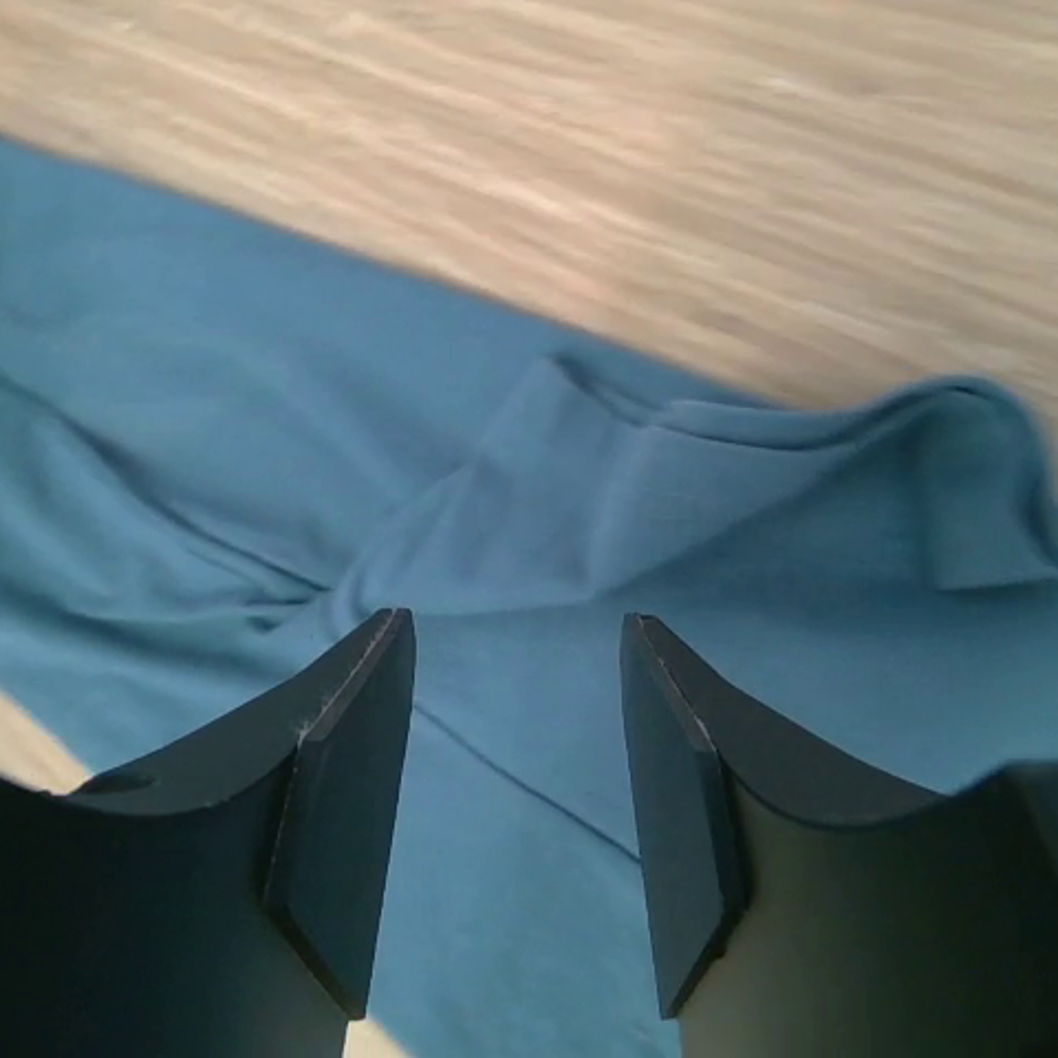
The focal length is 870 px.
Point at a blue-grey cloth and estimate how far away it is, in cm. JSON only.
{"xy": [144, 435], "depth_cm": 33.0}
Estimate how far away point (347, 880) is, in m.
0.097
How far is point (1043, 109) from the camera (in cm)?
20.3
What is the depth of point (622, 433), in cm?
24.6
